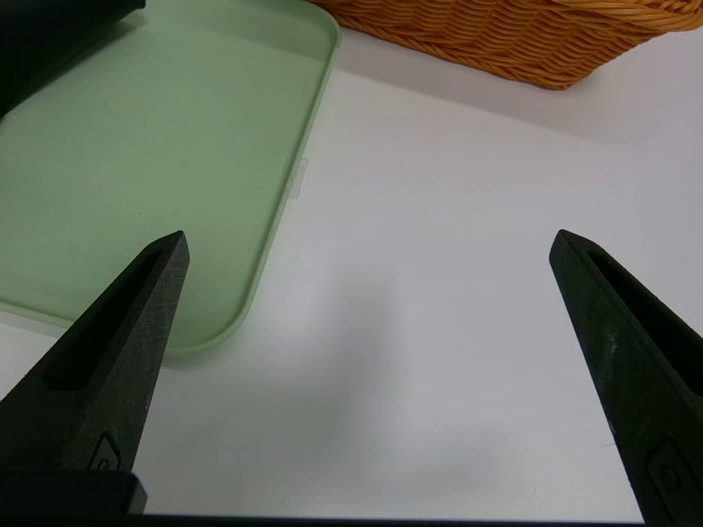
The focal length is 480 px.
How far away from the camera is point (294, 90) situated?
1.037 ft

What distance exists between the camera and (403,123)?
0.322m

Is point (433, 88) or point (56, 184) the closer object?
point (56, 184)

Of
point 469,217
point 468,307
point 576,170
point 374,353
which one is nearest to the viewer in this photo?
point 374,353

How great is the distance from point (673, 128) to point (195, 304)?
0.368 meters

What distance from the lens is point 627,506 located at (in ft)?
0.753

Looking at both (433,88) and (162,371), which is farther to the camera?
(433,88)

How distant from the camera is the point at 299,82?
320 millimetres

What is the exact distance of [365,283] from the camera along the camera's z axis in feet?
0.853

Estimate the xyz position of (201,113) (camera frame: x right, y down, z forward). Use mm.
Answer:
(-94, -94, 293)

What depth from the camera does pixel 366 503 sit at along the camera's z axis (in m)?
0.209

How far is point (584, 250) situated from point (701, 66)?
0.422m

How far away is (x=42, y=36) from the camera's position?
26.0 centimetres

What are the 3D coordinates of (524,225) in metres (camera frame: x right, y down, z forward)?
(0.106, -0.024, 0.299)

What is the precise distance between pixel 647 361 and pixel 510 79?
0.327m

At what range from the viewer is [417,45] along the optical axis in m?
0.354

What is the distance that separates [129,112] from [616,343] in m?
0.287

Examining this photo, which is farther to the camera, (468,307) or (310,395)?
(468,307)

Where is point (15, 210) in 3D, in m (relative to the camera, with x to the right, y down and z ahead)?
(-0.178, -0.028, 0.240)

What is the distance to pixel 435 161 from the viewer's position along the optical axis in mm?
311

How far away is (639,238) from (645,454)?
26.9 cm

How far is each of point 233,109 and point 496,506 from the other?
0.265m

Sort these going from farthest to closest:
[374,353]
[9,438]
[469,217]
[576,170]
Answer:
[576,170] > [469,217] > [374,353] > [9,438]
